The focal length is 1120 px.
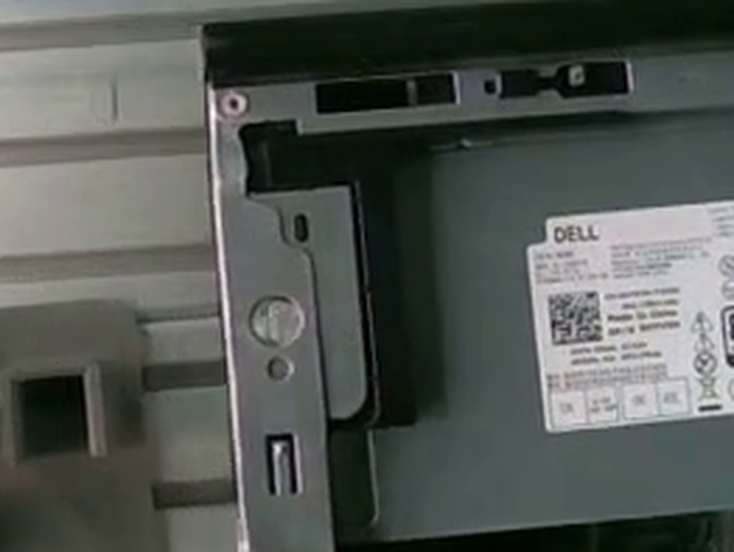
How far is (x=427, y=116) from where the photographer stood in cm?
21.5

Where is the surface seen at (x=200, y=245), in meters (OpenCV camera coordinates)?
(-0.057, -0.010, 0.374)

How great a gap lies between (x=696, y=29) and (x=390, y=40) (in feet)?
0.19

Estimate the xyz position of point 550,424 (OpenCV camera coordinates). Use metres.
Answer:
(0.036, 0.029, 0.224)

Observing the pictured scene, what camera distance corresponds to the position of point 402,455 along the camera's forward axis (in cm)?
22.0

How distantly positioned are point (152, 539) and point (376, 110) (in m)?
0.20

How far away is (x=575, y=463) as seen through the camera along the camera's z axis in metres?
0.22

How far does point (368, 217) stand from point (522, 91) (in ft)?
0.12

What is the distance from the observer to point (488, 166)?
0.23 meters

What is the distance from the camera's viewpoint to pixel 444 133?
0.22m

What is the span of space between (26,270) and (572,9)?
0.22 meters

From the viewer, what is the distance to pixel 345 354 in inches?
8.18

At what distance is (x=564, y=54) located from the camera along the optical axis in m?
0.22

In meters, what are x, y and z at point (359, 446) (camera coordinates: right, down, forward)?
(-0.002, 0.033, 0.218)

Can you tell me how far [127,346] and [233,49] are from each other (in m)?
0.18

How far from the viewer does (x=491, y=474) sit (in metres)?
0.22

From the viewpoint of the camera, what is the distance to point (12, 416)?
32.0cm

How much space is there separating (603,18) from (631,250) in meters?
0.05
